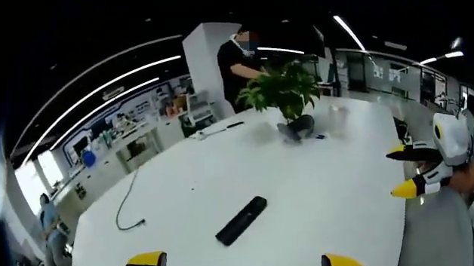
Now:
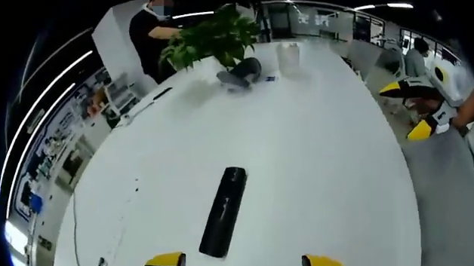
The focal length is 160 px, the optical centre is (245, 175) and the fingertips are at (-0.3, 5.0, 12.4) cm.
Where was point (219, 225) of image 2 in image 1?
[238, 226]
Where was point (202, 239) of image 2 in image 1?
[222, 230]
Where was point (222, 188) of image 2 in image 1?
[248, 206]
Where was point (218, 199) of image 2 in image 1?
[243, 212]
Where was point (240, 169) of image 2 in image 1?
[264, 199]
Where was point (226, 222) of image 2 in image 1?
[241, 226]
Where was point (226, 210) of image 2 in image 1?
[246, 219]
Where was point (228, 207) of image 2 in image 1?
[248, 218]
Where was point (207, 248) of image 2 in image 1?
[222, 237]
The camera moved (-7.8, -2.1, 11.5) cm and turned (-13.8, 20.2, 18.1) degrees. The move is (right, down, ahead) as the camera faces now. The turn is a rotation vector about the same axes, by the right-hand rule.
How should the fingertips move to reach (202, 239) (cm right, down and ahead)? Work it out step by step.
Match in image 1: (222, 230)
Lens distortion: small
Corrected for the turn = (222, 230) rotated by (13.8, -20.2, -18.1) degrees = (177, 207)
Shift in y = 207 - 239 = -32 px
Pixels from centre = 207 - 175 = 32 px
Depth = (focal length * move down - pixels from centre * move ahead) / shift = (160 * (-2.1) - 32 * 11.5) / (-32) = (-336 - 368) / (-32) = -704 / (-32) = 22.0 cm
Right of the camera ≈ -6.5 cm
Down from the camera ≈ 9.6 cm
Offset = (right, down, depth) - fingertips = (-6.5, 9.6, 22.0) - (-0.3, 5.0, 12.4) = (-6.2, 4.6, 9.6) cm
Would the fingertips close on that exact spot? no
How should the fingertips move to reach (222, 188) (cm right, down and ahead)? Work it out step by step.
Match in image 1: (248, 206)
Lens distortion: small
Corrected for the turn = (248, 206) rotated by (13.8, -20.2, -18.1) degrees = (195, 175)
Shift in x = 195 - 222 = -27 px
Pixels from centre = 195 - 245 = -50 px
Depth = (focal length * move right - pixels from centre * move ahead) / shift = (160 * (-7.8) - (-50) * 11.5) / (-27) = (-1248 - (-575)) / (-27) = -673 / (-27) = 24.9 cm
Right of the camera = (x - centre x) * depth / focal length = (222 - 245) * 24.9 / 160 = -3.6 cm
Down from the camera = (y - centre y) * depth / focal length = (188 - 175) * 24.9 / 160 = 2.0 cm
Offset = (right, down, depth) - fingertips = (-3.6, 2.0, 24.9) - (-0.3, 5.0, 12.4) = (-3.3, -3.0, 12.5) cm
Would the fingertips close on that exact spot? no
